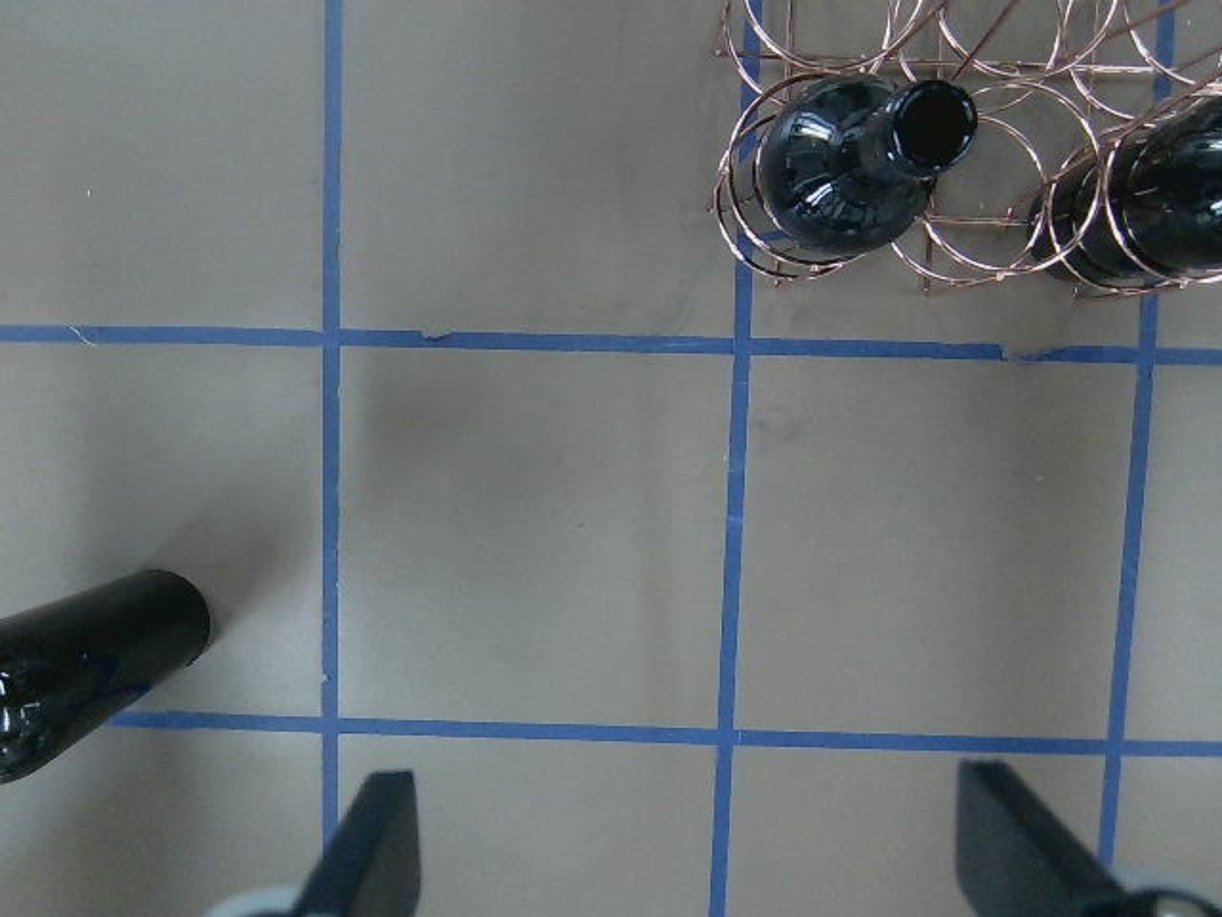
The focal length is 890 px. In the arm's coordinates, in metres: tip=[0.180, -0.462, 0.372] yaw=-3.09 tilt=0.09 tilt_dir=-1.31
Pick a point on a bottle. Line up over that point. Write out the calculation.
Bottle: at (83, 654)
Spot straight below the gripper: (649, 537)
Error right in the picture ≈ -0.272 m
Error up in the picture ≈ -0.036 m
Picture right, in the arm's axes = (cos(yaw), sin(yaw)) = (cos(-3.09), sin(-3.09)) = (-0.999, -0.052)
Picture up, in the arm's axes = (-sin(yaw), cos(yaw)) = (0.052, -0.999)
Move = error right * picture right + error up * picture up = -0.272 * (-0.999, -0.052) + (-0.036) * (0.052, -0.999) = (0.270, 0.050) m
Goal = tip + move = (0.180, -0.462) + (0.270, 0.050) = (0.450, -0.412) m
Length of the move = sqrt(0.270^2 + 0.050^2) = 0.275 m
Lined up before moving (within 0.02 m)? 0.275 >= 0.02, so no
